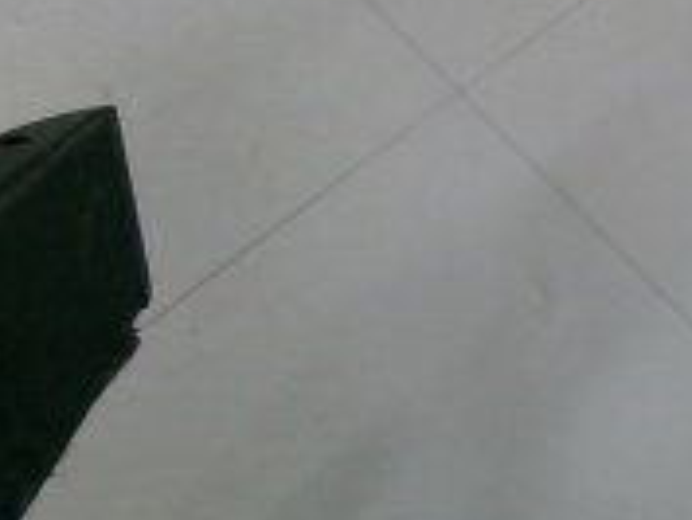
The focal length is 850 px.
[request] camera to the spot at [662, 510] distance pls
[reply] It's about 6.3in away.
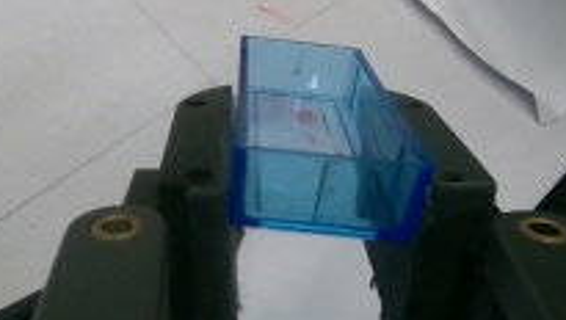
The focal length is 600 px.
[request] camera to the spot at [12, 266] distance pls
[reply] It's about 6.5in away.
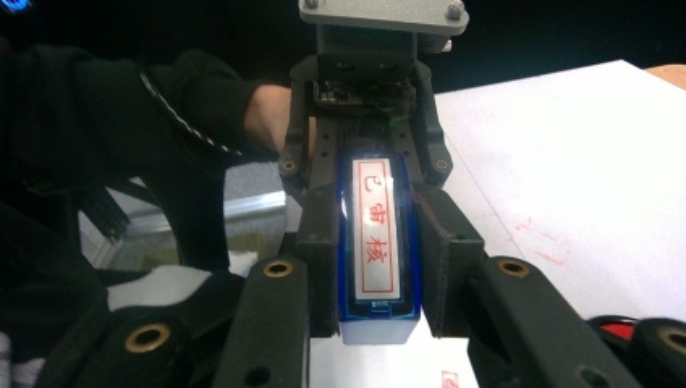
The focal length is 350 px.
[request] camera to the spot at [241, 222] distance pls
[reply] It's about 53.3in away.
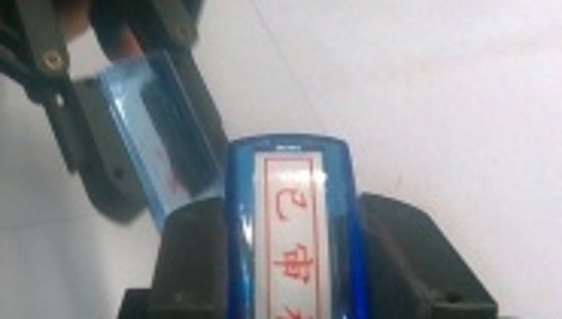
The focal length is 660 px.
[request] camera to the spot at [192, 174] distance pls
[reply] It's about 7.6in away.
